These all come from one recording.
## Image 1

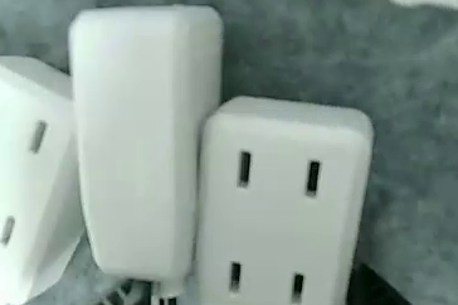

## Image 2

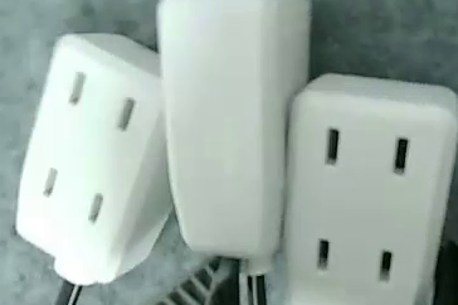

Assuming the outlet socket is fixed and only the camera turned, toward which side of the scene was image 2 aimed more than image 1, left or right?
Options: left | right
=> left
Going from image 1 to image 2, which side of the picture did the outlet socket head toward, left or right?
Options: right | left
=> right
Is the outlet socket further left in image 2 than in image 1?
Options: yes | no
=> no
